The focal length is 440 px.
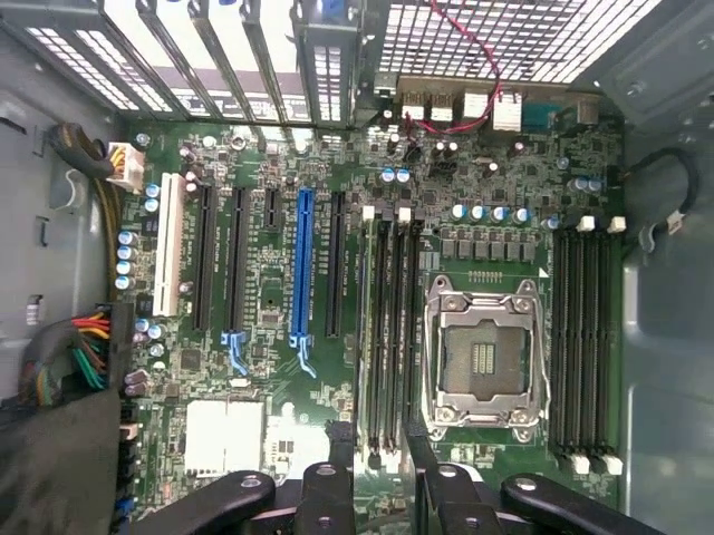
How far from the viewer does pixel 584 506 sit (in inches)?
3.62

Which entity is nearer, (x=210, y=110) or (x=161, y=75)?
(x=161, y=75)

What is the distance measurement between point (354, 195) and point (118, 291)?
6.26 inches

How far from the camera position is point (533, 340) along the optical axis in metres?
0.279

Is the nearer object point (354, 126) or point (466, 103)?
point (466, 103)

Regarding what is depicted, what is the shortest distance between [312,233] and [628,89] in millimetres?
191

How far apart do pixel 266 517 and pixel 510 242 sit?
23.6 cm

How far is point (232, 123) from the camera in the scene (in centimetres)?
28.1

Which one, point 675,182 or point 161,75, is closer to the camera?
point 161,75

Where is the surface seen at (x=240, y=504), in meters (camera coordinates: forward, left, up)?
(0.089, 0.024, -0.048)

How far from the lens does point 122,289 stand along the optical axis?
0.265m

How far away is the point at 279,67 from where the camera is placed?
0.211 m

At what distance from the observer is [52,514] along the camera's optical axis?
191 mm

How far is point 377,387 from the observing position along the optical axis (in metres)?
0.274

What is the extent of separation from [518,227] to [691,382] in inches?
4.96

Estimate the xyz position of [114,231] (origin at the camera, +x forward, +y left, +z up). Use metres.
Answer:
(0.270, 0.150, 0.026)

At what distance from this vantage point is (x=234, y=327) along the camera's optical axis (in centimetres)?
26.5

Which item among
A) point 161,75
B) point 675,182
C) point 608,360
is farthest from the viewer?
point 608,360

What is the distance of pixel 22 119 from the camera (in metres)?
0.199

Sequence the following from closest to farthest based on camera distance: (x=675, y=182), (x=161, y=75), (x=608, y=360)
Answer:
(x=161, y=75) → (x=675, y=182) → (x=608, y=360)

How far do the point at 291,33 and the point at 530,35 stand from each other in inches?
4.45

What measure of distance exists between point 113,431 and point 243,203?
0.490 feet

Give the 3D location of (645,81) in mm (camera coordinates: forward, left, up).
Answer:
(216, -144, 95)
